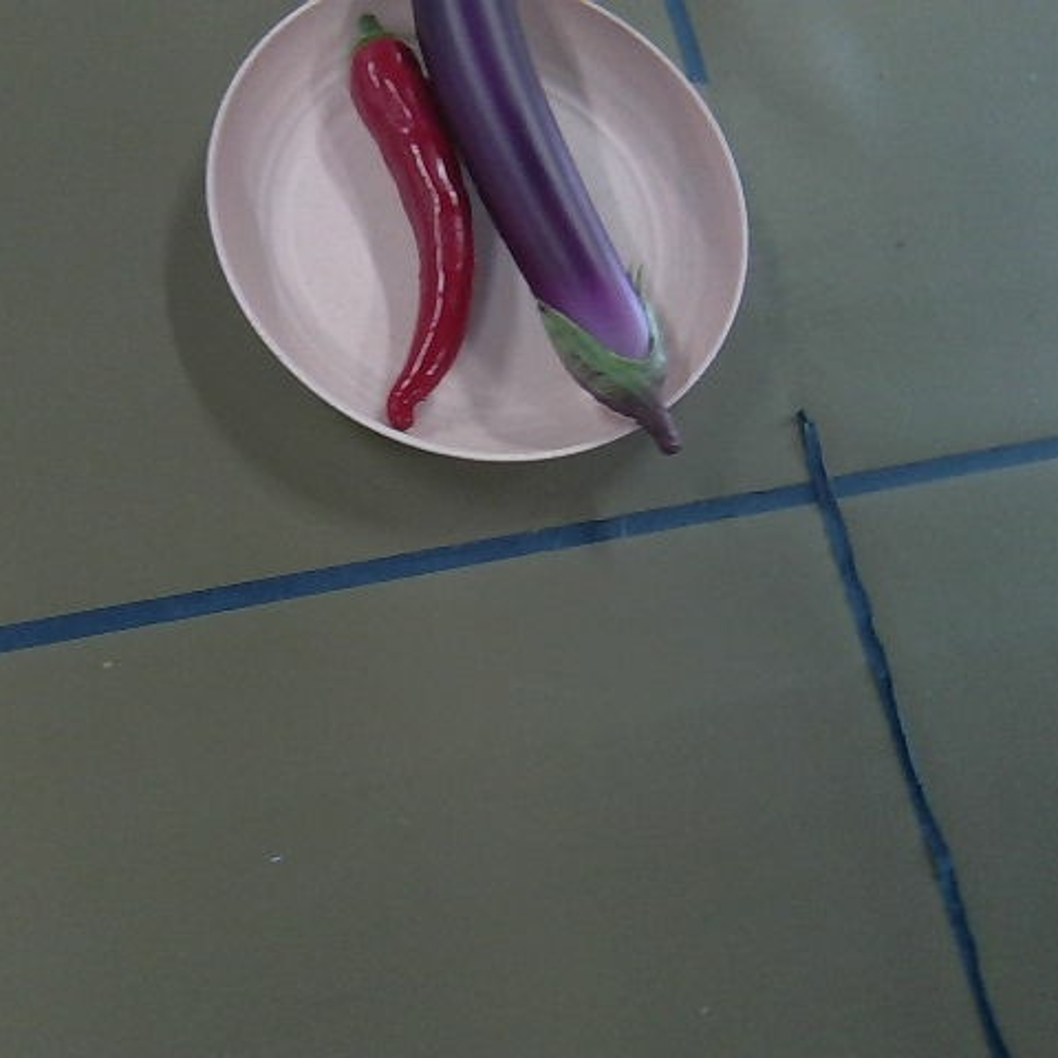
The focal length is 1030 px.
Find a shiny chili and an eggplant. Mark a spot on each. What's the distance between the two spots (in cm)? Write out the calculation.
Shiny chili: pixel (391, 93), depth ≈ 42.5 cm
Eggplant: pixel (602, 325), depth ≈ 41.0 cm
Gap across the image ≈ 13.1 cm
Depth gap = 42.5 - 41.0 = 1.5 cm
Total distance = sqrt(gap across the image^2 + depth gap^2) = sqrt(13.1^2 + 1.5^2) = 13.2 cm
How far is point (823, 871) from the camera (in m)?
0.41
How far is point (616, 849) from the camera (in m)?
0.40
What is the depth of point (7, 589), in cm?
38.9
